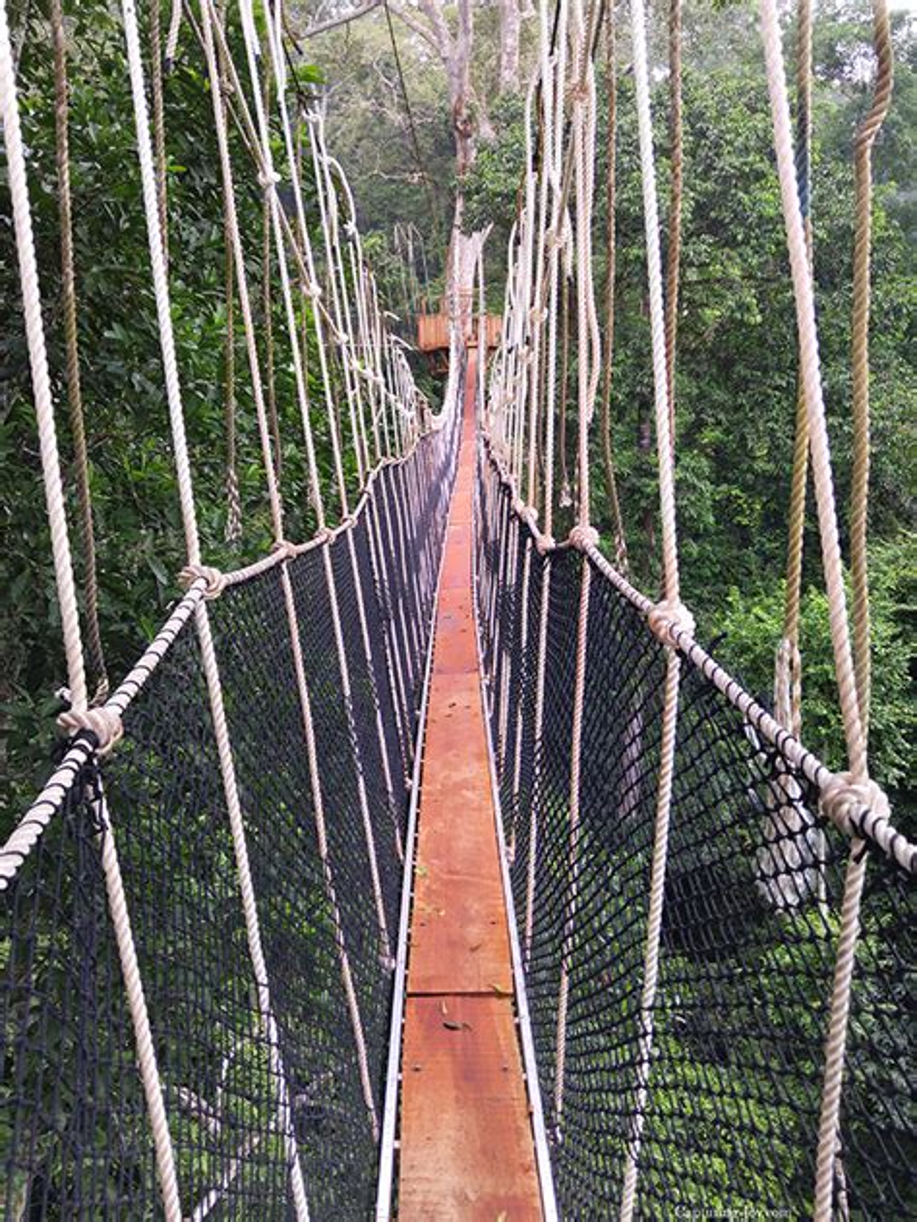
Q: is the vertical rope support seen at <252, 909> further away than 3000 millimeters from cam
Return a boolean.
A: false
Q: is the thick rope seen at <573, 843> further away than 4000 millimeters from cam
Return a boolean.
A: false
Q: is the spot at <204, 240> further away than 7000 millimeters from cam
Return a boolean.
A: false
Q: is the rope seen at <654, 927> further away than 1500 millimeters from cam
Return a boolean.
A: true
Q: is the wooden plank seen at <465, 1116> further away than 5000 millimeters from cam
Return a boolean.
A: false
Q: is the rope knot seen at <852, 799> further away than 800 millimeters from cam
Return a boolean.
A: true
